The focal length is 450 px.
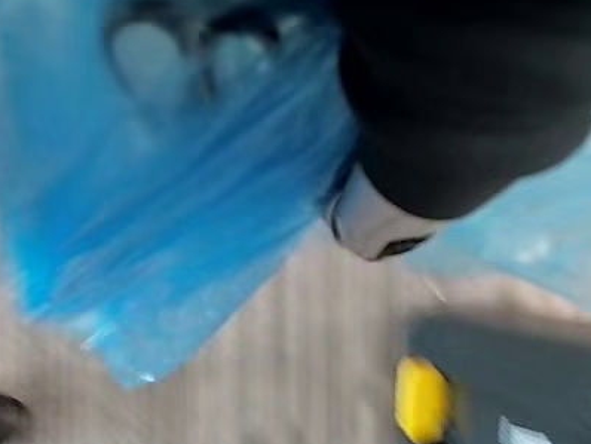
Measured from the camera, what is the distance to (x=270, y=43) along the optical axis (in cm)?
7.7

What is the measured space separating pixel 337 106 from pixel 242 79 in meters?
0.019

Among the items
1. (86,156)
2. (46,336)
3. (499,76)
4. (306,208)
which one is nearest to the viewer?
(499,76)

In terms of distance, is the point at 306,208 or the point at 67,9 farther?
the point at 306,208

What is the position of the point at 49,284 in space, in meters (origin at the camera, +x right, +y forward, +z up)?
(-0.048, 0.089, -0.012)

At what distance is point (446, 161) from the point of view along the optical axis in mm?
61

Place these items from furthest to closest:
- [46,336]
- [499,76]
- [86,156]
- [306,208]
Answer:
[46,336], [306,208], [86,156], [499,76]

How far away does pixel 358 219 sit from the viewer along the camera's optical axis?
0.088 meters

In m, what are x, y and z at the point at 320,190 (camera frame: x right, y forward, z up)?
(0.006, 0.098, 0.007)

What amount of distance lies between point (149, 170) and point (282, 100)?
0.029 meters

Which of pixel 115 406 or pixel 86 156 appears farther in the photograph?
pixel 115 406

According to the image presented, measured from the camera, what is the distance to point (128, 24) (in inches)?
2.85

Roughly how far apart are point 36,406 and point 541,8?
2.187 feet

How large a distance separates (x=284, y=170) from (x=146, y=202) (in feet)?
0.092

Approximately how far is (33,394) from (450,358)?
560 millimetres

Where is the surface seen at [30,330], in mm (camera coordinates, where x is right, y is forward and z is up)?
(-320, 558, -130)

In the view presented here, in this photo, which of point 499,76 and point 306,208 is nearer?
point 499,76

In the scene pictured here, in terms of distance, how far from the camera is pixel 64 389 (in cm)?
57.5

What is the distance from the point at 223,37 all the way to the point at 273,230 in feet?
0.152

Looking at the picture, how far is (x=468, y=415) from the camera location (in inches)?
24.66

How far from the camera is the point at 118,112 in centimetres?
7.8

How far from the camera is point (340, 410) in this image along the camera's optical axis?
732 mm

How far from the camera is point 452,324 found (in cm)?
68.1
